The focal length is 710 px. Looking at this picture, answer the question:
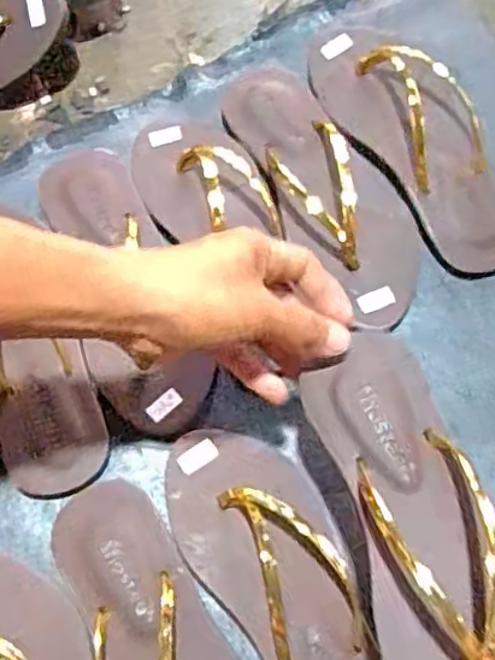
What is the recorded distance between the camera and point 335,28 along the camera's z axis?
0.59 meters

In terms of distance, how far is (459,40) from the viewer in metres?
0.60

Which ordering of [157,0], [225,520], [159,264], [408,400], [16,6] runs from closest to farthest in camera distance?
[159,264] → [408,400] → [225,520] → [16,6] → [157,0]

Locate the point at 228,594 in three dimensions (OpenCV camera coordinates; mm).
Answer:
(-12, 164, 446)

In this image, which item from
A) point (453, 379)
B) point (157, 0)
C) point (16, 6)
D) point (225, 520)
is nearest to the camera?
point (225, 520)

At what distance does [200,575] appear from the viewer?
44.4 centimetres

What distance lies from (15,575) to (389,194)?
1.230 feet

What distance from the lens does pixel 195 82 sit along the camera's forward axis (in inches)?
23.60

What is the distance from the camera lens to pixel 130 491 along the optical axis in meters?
0.46

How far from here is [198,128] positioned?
0.57m

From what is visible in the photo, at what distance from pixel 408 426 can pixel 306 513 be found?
0.10 meters

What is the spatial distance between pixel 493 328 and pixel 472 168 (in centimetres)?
12.3

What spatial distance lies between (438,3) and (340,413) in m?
0.40

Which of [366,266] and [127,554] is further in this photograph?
[366,266]

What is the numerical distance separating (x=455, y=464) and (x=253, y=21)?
1.416ft

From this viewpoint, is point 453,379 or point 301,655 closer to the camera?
point 301,655

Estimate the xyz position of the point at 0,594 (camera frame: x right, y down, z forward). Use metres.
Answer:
(-0.154, 0.164, 0.440)

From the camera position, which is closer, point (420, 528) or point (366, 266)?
point (420, 528)

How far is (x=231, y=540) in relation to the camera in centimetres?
45.9

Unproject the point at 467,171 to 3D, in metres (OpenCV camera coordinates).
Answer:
(0.166, -0.120, 0.539)

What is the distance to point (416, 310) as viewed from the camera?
1.726ft

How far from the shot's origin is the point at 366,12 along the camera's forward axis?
601 millimetres

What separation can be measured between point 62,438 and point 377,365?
21.8 cm
